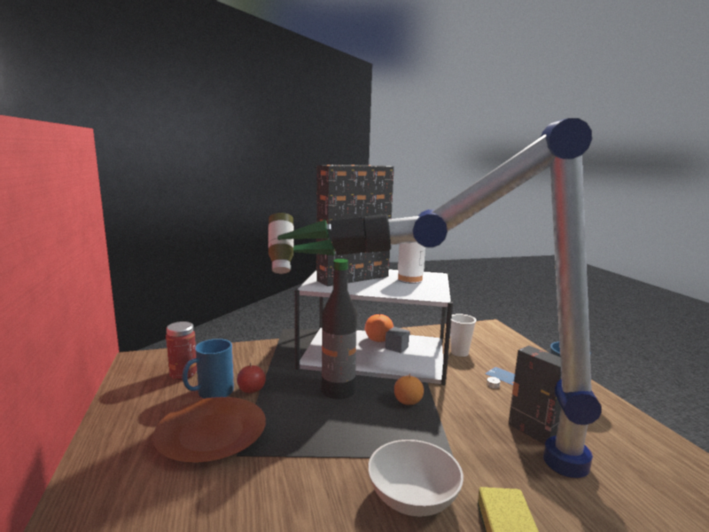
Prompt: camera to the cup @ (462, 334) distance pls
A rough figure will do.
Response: About 116 cm.

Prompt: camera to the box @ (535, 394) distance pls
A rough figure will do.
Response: About 83 cm.

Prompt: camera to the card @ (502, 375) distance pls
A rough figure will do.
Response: About 108 cm.

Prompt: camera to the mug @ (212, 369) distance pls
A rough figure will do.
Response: About 93 cm.

